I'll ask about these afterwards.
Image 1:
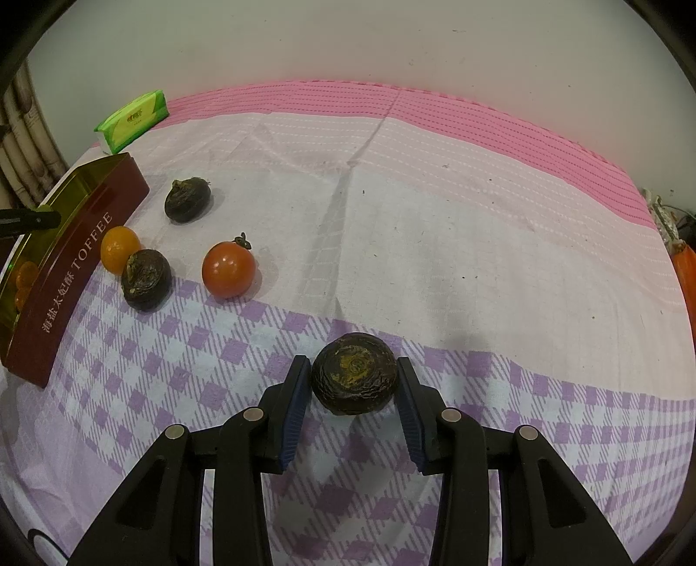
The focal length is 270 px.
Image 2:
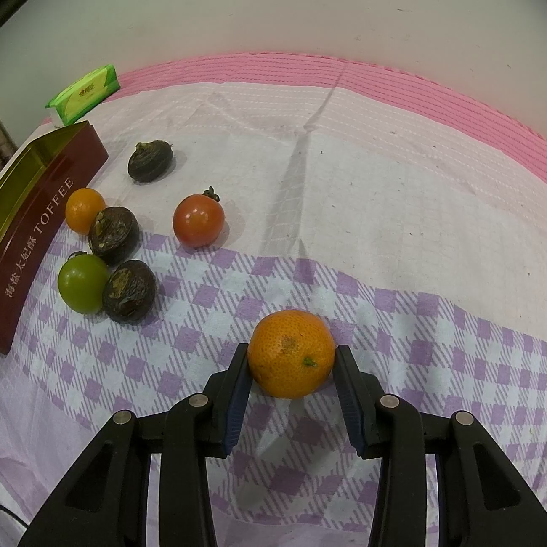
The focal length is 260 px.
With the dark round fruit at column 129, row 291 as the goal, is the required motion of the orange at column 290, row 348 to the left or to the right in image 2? left
